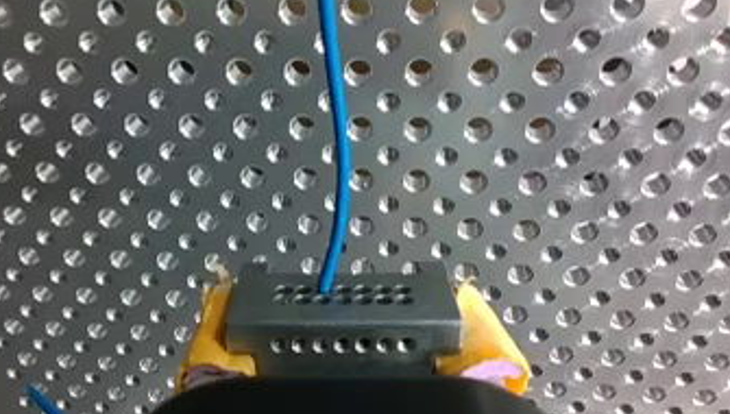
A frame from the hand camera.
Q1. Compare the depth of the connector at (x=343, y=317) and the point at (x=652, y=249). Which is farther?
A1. point at (x=652, y=249)

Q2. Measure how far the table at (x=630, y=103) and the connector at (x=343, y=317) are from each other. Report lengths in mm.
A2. 146

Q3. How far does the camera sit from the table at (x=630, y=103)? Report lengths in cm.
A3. 21.6

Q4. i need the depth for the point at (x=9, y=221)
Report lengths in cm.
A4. 26.0

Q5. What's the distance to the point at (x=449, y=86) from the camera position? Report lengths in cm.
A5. 21.7

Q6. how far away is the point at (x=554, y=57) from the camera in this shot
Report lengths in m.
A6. 0.209

